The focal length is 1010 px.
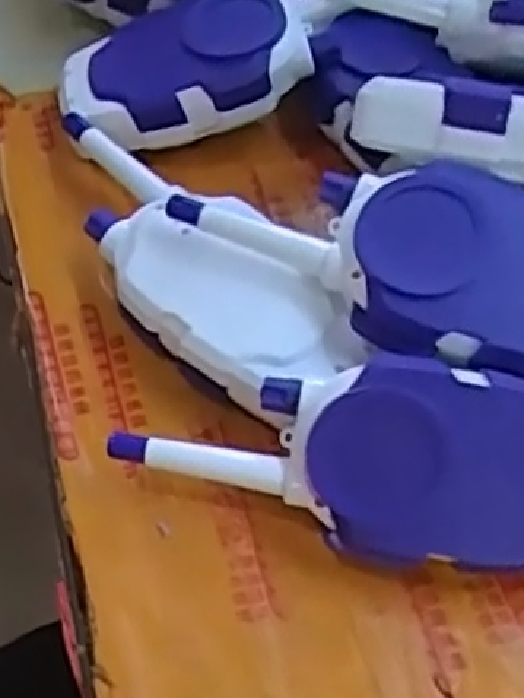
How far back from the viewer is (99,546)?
1.095ft

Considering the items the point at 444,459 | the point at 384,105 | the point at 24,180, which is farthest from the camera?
the point at 24,180

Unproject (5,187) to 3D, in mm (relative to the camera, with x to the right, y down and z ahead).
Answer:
(-111, -70, 430)

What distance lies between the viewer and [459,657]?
328 millimetres

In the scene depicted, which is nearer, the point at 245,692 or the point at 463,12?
the point at 245,692

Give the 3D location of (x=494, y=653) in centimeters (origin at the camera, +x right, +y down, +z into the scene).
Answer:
(7.4, 9.8, 32.9)

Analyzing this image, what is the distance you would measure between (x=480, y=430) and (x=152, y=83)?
21.1 centimetres

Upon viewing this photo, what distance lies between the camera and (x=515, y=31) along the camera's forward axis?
1.198 feet

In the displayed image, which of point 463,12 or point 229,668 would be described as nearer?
point 229,668

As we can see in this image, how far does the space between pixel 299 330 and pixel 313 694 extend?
0.124 metres

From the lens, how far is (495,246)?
0.341 m

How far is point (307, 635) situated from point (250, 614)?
0.066 ft

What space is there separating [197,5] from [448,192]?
0.541ft

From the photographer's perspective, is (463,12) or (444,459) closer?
(444,459)

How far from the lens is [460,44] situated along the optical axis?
0.384 m

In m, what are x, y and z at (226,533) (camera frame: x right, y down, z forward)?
(-0.012, 0.064, 0.347)

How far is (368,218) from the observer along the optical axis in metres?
0.353

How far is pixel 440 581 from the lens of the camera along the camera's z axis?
1.120 ft

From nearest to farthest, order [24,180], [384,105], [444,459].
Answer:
1. [444,459]
2. [384,105]
3. [24,180]

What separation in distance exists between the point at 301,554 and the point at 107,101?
0.210 meters

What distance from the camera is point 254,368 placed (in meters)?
0.356

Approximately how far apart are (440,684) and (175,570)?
0.092 metres

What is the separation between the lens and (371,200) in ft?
1.158
